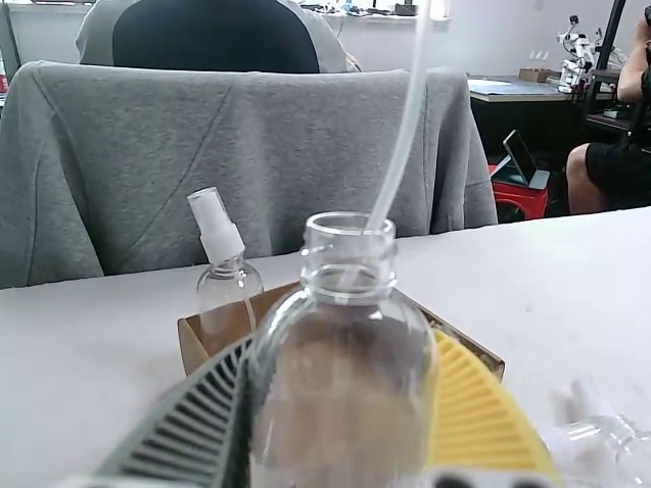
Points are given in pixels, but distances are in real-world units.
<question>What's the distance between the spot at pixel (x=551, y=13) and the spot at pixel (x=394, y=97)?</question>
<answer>Roughly 252.6 cm.</answer>
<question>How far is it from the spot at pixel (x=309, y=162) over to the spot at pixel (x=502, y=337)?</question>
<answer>27.1 cm</answer>
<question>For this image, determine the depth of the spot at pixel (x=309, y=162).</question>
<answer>The depth is 52.0 cm.</answer>
